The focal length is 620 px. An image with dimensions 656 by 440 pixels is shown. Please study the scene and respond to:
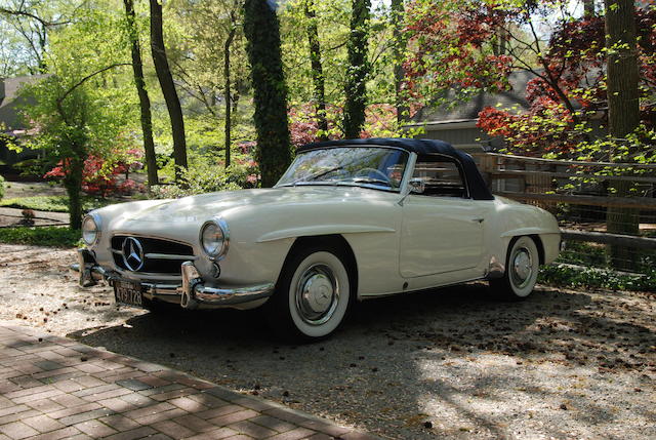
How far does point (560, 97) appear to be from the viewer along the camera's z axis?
13.9 m

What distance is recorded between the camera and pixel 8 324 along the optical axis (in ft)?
17.8

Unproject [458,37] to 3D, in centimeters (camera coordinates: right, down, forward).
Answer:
(281, -393, 1345)

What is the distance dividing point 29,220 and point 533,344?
1832cm

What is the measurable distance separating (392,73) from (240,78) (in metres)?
12.7

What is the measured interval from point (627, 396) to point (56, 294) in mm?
5909

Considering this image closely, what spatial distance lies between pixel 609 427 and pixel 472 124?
63.7 ft

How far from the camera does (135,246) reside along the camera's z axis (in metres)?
4.84

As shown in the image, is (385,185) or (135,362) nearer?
(135,362)

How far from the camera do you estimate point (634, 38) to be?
9.62m

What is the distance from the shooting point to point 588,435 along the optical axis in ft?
10.3

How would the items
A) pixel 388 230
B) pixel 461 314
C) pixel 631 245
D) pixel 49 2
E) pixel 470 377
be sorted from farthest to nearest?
pixel 49 2, pixel 631 245, pixel 461 314, pixel 388 230, pixel 470 377

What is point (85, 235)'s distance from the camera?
533cm

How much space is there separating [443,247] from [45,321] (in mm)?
3688

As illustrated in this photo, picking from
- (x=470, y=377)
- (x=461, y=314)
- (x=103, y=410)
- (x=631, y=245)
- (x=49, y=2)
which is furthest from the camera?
(x=49, y=2)

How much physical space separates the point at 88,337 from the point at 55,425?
2.16m

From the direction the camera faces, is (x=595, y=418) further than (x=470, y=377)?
No

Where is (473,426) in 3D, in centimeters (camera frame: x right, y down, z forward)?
(75, 107, 324)

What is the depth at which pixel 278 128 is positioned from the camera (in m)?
10.3

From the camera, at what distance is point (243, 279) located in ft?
14.3

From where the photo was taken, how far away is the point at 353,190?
555 centimetres

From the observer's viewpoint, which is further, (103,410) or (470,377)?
(470,377)

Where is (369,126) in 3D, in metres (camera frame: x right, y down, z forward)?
(1.02, -2.30, 15.37)
